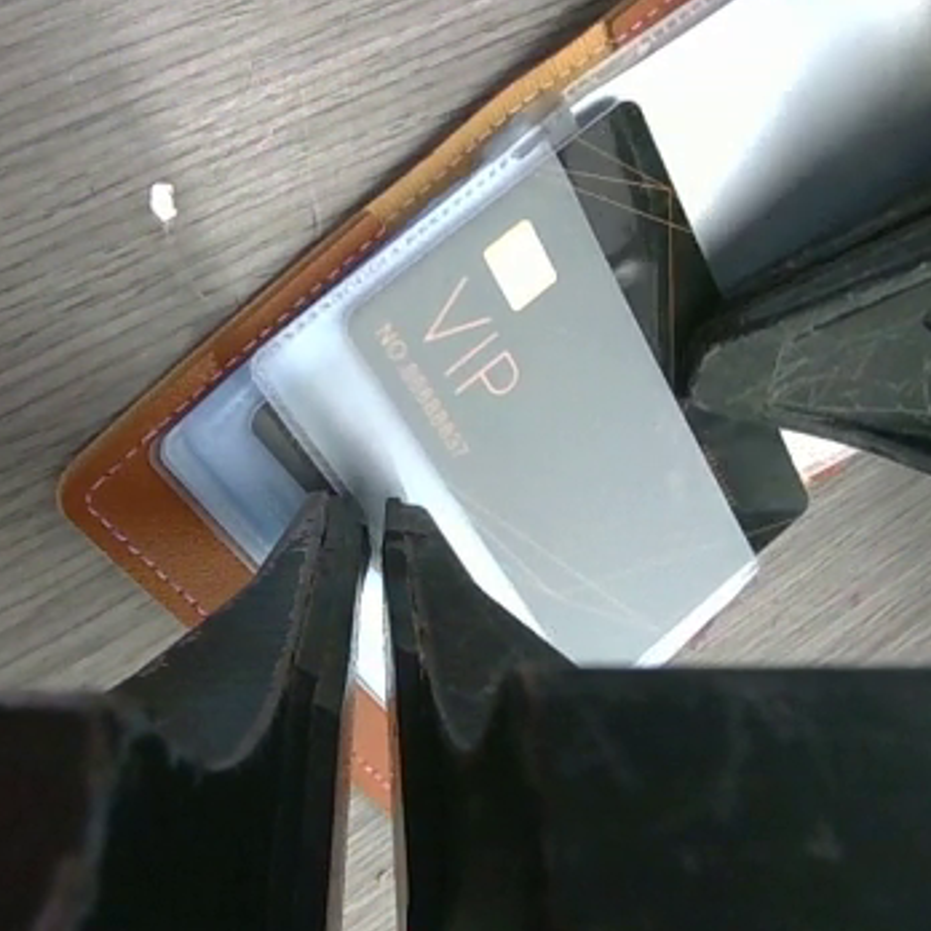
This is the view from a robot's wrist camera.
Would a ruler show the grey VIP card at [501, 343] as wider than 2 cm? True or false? true
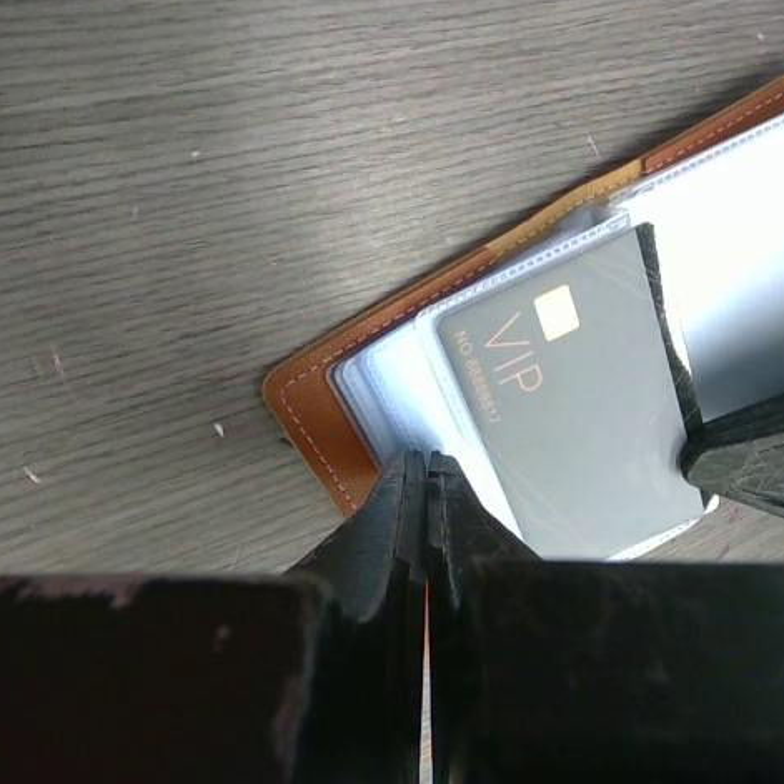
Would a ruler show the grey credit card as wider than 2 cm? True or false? true
